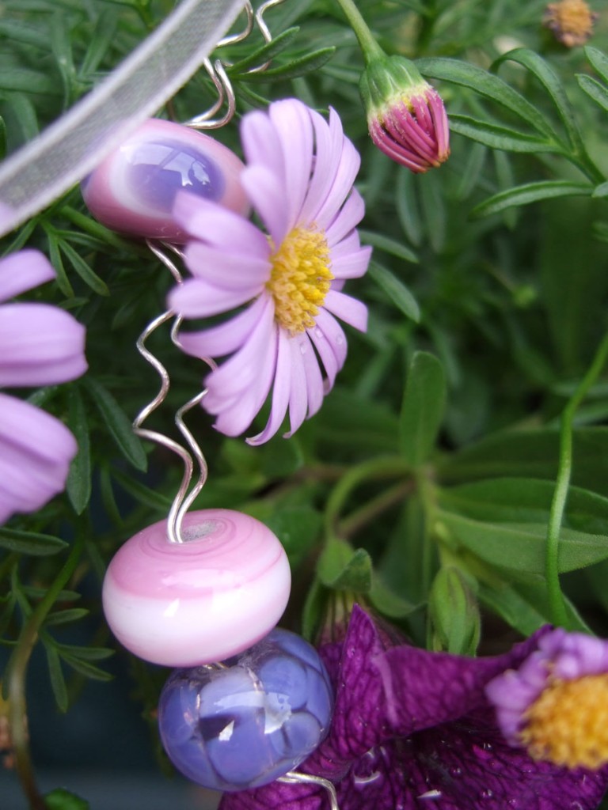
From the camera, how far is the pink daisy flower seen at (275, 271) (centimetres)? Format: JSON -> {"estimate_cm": 9.1}
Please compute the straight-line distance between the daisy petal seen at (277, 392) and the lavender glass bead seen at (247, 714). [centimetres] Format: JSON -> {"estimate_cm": 2.4}
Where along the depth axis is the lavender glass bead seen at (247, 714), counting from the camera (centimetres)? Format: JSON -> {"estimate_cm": 9.0}
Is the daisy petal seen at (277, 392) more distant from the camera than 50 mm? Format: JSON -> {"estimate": true}
